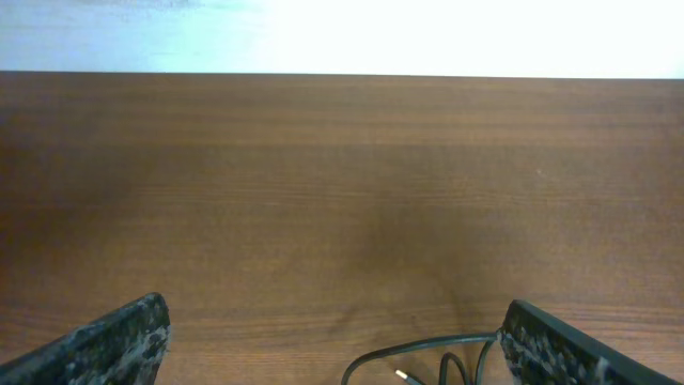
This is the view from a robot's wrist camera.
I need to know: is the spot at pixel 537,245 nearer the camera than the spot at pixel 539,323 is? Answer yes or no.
no
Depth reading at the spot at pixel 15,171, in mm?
474 mm
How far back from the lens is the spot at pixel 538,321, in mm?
81 mm
